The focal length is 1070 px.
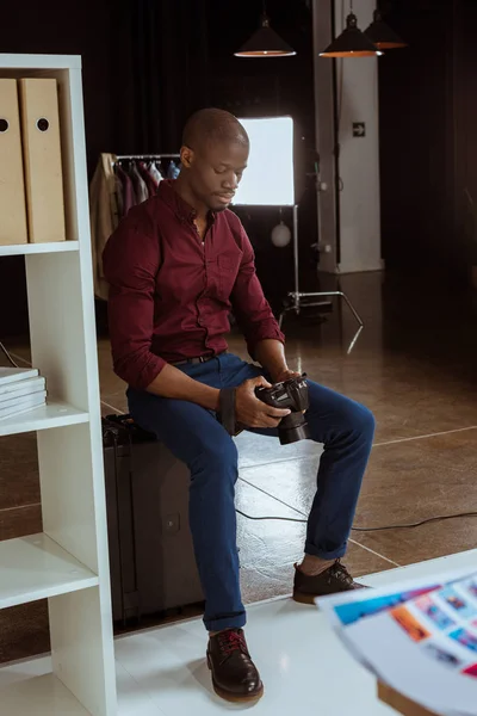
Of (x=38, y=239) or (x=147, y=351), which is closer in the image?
(x=38, y=239)

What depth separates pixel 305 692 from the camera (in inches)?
99.8

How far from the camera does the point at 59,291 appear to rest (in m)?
2.42

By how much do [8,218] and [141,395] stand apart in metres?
0.77

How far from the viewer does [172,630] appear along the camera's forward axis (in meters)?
2.91

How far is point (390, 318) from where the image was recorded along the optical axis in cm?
810

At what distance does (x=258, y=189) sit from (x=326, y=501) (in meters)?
5.01

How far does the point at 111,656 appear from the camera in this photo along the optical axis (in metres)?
2.39

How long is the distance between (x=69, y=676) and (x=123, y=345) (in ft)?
2.73

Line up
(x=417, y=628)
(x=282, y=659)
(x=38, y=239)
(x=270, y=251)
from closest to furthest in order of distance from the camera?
(x=417, y=628) → (x=38, y=239) → (x=282, y=659) → (x=270, y=251)

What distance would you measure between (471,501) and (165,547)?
1.47m

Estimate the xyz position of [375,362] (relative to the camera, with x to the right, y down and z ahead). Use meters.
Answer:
(0.84, 0.03, 6.53)

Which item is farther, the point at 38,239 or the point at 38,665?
the point at 38,665

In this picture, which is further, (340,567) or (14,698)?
(340,567)

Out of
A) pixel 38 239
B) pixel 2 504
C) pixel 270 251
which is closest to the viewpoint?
pixel 38 239

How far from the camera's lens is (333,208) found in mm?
10711

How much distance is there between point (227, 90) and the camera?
1028cm

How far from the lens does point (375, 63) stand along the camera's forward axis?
10500 mm

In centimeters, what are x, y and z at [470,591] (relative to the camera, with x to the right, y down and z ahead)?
(27, 27, 123)

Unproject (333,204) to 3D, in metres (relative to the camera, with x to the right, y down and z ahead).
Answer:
(0.95, -1.54, 10.71)

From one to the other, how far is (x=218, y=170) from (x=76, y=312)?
72 cm

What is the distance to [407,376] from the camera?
6113 millimetres

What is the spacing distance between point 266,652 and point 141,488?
555 mm
